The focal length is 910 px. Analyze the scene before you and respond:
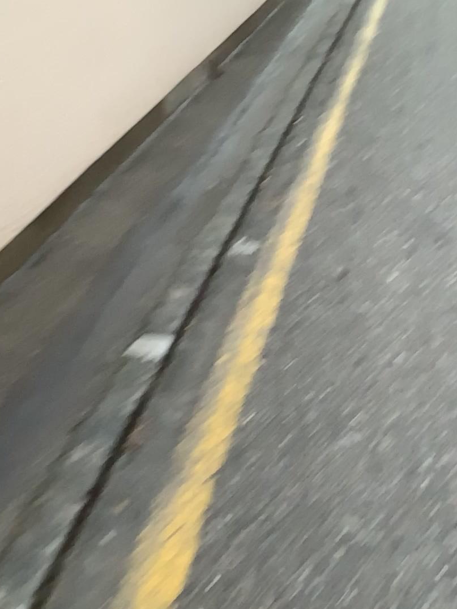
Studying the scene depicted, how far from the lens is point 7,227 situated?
3.29m

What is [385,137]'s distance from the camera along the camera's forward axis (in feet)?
14.5

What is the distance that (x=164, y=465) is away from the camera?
2249 millimetres

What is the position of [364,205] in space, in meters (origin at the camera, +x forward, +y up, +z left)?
(3.65, 0.39, -0.54)

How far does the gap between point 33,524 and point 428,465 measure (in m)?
0.90

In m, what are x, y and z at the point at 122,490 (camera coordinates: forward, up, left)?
(2.17, -0.45, 0.26)

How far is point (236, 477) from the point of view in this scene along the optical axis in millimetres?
2153

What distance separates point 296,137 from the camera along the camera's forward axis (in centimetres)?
457

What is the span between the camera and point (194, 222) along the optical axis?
11.9ft

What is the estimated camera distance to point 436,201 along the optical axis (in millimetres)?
3584

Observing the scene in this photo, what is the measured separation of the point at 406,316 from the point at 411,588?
3.74 ft

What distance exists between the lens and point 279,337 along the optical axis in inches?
108

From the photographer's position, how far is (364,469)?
6.97 ft

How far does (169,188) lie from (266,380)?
5.54 feet

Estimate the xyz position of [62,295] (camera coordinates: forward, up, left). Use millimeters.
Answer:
(3112, 32, 573)
